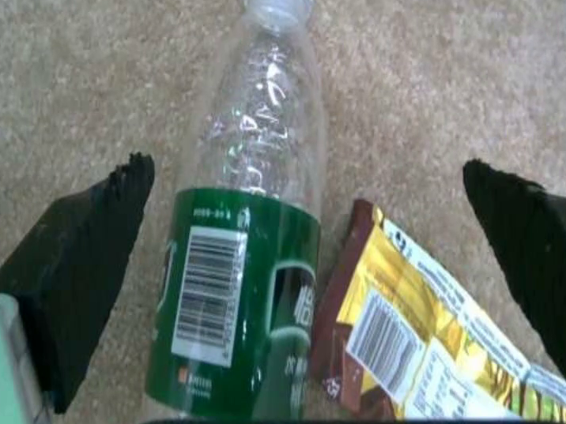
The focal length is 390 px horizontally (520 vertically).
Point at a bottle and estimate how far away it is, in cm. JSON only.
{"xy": [235, 305], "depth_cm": 12.2}
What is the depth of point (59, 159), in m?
0.174
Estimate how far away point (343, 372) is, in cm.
17.3
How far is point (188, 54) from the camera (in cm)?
19.4
